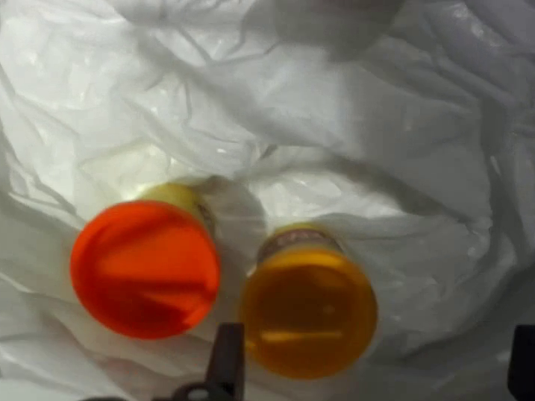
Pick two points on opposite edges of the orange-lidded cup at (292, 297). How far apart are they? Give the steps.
Real size ~ 4.7 cm
Edge pixels: (248, 280), (373, 331)
Size in the image = sqrt((373 - 248)**2 + (331 - 280)**2) = 135 px
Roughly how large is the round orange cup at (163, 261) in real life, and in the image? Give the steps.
Real size ~ 5.0 cm
Edge pixels: (79, 299), (213, 240)
Size in the image = sqrt((213 - 79)**2 + (299 - 240)**2) = 146 px
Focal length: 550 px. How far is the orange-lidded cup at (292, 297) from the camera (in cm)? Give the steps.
Depth = focal length * real size / size in the image = 550 * 4.7 / 135 = 19.1 cm
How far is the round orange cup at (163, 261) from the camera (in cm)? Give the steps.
Depth = focal length * real size / size in the image = 550 * 5.0 / 146 = 18.8 cm
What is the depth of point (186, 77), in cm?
19.1
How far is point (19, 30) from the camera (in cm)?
20.0
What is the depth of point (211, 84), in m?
0.19
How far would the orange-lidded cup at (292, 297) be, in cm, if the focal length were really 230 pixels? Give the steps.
Depth = focal length * real size / size in the image = 230 * 4.7 / 135 = 8.0 cm
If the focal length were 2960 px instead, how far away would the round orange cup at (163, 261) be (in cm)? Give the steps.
Depth = focal length * real size / size in the image = 2960 * 5.0 / 146 = 101.4 cm
